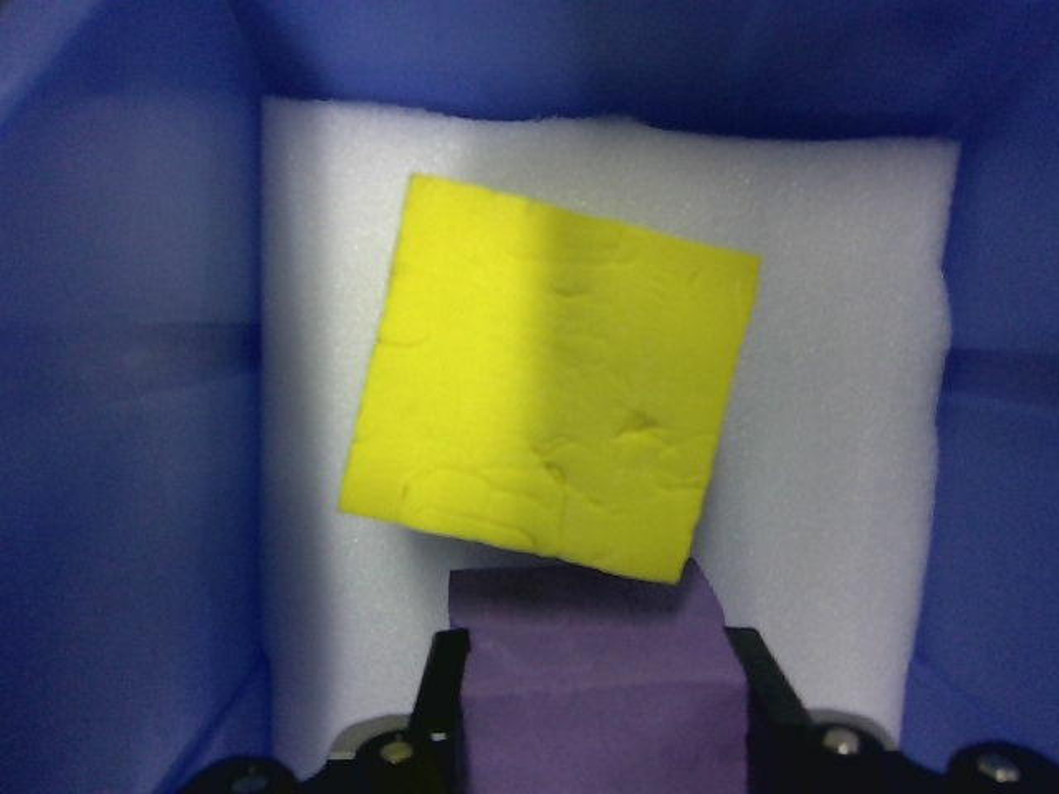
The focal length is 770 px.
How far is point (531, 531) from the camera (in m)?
0.132
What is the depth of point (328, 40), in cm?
16.5
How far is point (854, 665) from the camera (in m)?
0.204
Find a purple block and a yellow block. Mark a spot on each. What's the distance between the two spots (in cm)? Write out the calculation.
Purple block: at (604, 682), depth ~ 12.9 cm
Yellow block: at (556, 354), depth ~ 13.0 cm
Offset across the image ~ 5.6 cm
Depth offset = 13.0 - 12.9 = 0.1 cm
Distance = sqrt(offset across the image**2 + depth offset**2) = sqrt(5.6**2 + 0.1**2) = 5.6 cm
